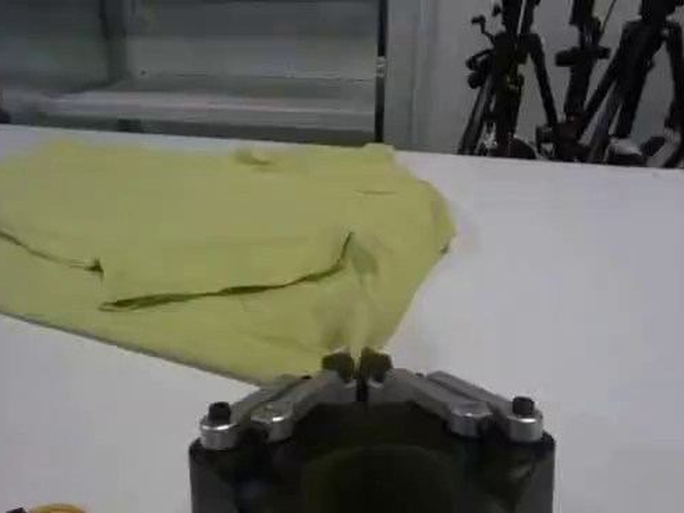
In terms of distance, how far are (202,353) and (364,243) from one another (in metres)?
0.141

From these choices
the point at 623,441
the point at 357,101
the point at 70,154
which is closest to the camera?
the point at 623,441

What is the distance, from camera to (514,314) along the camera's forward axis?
10.66 inches

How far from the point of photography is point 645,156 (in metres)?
1.074

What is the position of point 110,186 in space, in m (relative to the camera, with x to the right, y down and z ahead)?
(-0.231, -0.070, 0.461)

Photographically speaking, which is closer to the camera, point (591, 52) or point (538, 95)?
point (591, 52)

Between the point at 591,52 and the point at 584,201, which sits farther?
the point at 591,52

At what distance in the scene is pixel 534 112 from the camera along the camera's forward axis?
128.7 cm

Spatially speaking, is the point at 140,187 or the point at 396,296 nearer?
the point at 396,296

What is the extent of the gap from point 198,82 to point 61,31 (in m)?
0.382

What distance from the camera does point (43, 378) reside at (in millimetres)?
230

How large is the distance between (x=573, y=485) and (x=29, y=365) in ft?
0.861

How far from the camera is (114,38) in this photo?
4.690 feet

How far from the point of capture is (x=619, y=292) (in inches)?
11.42

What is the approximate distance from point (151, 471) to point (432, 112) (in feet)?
4.519

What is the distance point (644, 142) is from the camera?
1.084m

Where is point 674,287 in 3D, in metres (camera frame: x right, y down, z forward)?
(0.215, 0.020, 0.293)

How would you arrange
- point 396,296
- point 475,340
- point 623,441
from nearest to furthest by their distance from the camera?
point 623,441, point 475,340, point 396,296

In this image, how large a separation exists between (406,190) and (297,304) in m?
0.204

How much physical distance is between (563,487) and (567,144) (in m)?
0.998

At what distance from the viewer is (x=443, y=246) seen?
34.2 centimetres

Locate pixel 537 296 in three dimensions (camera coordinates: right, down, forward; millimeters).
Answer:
(122, 25, 287)

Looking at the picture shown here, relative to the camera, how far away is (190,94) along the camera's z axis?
121.5 cm
